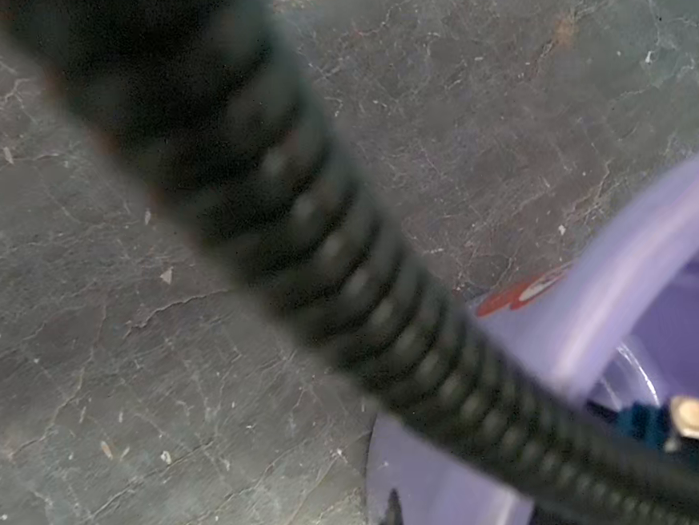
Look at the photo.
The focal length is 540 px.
Pixel x=584, y=346 and pixel x=131, y=462: how much farther off is the second one?
Options: 165 mm | 576 mm | 308 mm
165 mm
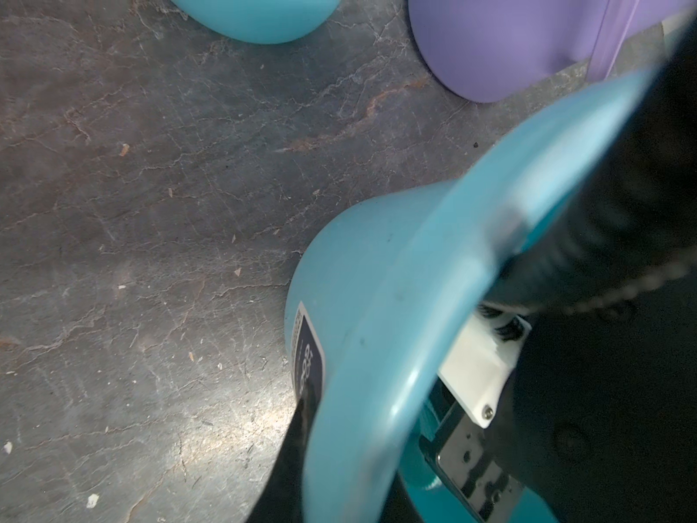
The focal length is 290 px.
Pixel x=205, y=269 and pixel x=366, y=194: how much farther off is the second one?
Options: 90 mm | 52 mm
52 mm
